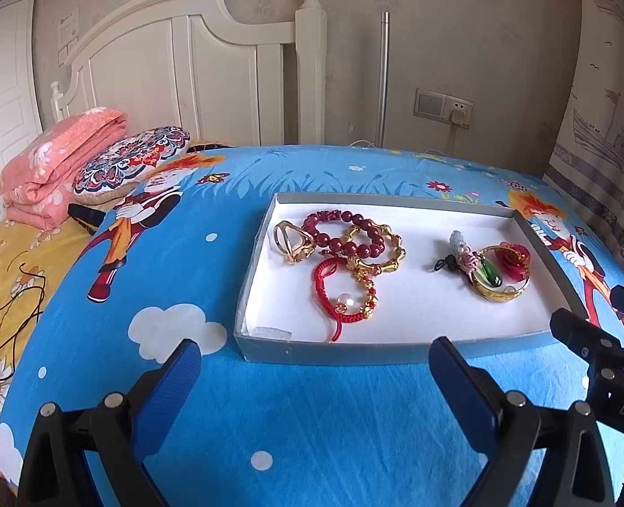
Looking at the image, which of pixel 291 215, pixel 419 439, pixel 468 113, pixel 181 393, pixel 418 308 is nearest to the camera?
pixel 181 393

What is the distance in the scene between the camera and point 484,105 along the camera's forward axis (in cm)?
61.6

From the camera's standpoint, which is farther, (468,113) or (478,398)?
(468,113)

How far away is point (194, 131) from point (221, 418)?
3.211ft

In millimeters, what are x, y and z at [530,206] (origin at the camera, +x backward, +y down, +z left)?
(-352, -83, -363)

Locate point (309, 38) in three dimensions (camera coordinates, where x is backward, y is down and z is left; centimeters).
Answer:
(-58.4, -58.2, 1.0)

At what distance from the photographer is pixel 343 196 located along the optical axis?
28.3 centimetres

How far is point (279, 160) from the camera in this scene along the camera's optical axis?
41.6 cm

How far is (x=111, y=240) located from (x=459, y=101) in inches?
34.53

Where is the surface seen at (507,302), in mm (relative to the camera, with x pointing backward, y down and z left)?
(-206, 43, -179)

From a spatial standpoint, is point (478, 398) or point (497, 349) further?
point (497, 349)

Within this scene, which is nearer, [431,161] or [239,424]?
[239,424]

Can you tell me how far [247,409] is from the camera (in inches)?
5.87

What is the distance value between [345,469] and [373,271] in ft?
0.501

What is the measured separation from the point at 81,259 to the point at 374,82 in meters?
0.807

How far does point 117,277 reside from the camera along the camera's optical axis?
234 mm

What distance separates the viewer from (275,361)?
170 millimetres

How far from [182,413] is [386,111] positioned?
2.759 ft

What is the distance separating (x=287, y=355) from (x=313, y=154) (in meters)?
0.356

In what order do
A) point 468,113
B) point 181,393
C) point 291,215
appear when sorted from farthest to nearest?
1. point 468,113
2. point 291,215
3. point 181,393

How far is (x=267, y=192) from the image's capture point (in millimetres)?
353

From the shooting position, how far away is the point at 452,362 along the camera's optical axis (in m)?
0.083

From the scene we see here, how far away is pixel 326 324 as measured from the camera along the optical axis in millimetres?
196
